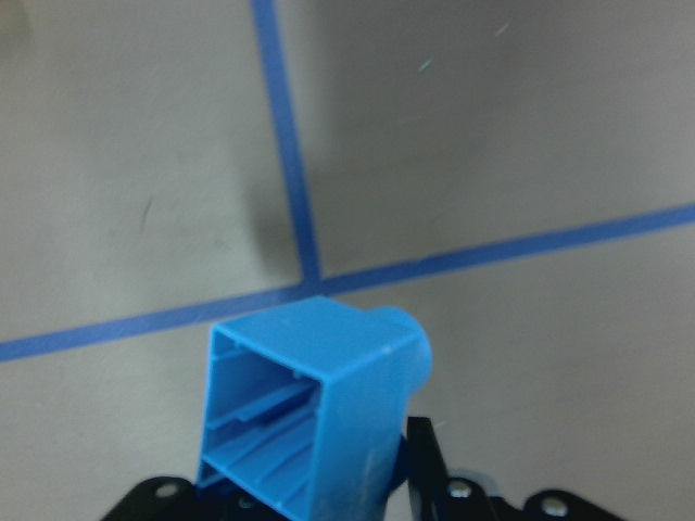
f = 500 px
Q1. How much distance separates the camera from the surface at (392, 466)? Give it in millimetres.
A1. ~148 mm.

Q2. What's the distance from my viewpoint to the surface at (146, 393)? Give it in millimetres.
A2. ~250 mm.

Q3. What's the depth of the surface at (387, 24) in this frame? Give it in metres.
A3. ~0.227 m.

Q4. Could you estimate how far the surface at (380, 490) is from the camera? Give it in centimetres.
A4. ~14.5 cm.

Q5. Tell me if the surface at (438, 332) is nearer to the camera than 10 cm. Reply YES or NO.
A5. NO.

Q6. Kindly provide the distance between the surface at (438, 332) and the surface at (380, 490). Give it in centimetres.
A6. ~11.5 cm.

